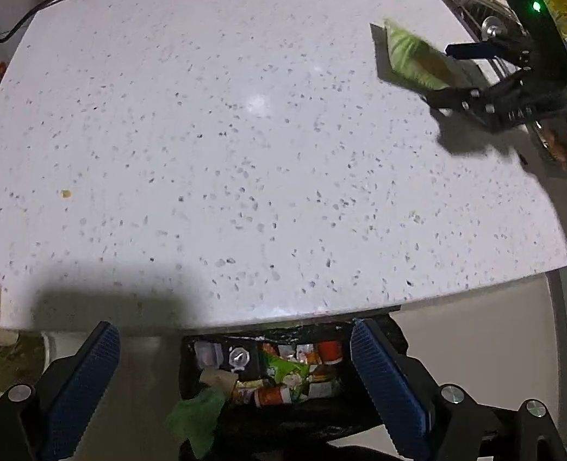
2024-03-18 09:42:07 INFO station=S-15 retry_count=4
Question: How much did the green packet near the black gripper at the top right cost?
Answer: The photo can't show what it cost.

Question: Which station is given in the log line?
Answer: S-15

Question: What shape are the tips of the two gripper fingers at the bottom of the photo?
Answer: Rounded and elongated

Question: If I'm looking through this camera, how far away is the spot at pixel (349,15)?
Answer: ~28.7 centimetres.

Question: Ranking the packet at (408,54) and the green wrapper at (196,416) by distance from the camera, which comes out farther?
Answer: The green wrapper.

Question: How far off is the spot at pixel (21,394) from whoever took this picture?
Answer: ~5.5 centimetres.

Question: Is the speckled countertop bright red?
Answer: No, it's white or pale grey.

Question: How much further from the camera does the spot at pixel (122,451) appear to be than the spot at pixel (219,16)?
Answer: ~43.7 centimetres.

